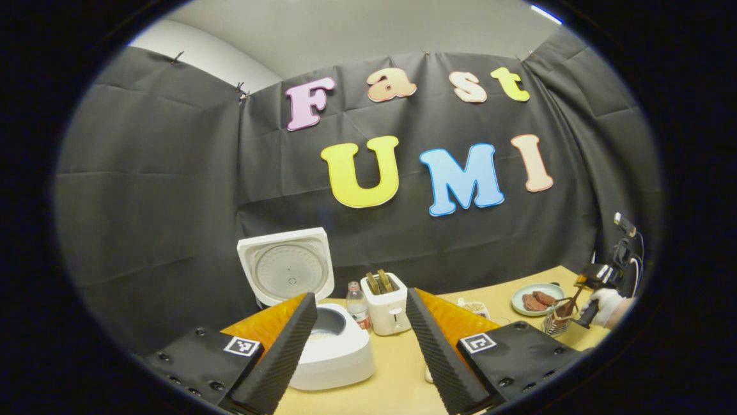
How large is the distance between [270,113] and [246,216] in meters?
0.694

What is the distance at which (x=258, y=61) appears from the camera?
57.41 inches

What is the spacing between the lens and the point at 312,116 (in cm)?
94.8

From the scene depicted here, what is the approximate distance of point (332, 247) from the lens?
3.088 feet

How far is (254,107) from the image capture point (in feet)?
3.261

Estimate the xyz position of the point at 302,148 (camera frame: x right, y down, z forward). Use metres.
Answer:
(-0.332, -0.339, 0.947)

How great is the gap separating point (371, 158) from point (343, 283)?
69.0 centimetres

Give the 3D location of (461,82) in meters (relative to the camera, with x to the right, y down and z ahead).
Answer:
(0.499, -0.731, 0.799)

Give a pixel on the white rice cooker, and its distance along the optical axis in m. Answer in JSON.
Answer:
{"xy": [332, 353], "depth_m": 0.308}

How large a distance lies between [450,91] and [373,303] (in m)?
1.091

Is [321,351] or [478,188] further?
[478,188]

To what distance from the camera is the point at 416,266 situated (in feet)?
2.889

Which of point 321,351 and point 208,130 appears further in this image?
point 208,130

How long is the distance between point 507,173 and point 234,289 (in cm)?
147.5

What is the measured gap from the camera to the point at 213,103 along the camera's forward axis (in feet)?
2.530

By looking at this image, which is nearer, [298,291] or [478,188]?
[298,291]

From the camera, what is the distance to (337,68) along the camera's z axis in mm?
927

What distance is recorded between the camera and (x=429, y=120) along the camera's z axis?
0.845 meters

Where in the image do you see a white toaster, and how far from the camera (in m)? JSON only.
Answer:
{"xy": [387, 302], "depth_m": 0.548}

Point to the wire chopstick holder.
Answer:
[553, 323]

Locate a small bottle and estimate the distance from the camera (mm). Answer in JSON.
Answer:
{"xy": [356, 298], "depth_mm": 596}
